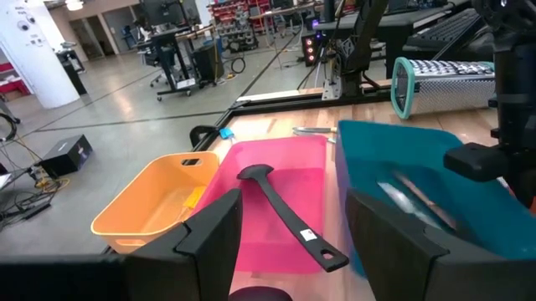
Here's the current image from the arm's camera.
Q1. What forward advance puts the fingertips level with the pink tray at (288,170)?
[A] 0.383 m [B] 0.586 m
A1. [A]

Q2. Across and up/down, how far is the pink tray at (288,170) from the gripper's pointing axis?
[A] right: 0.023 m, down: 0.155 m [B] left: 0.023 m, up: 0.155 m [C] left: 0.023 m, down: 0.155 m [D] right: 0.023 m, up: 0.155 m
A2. [A]

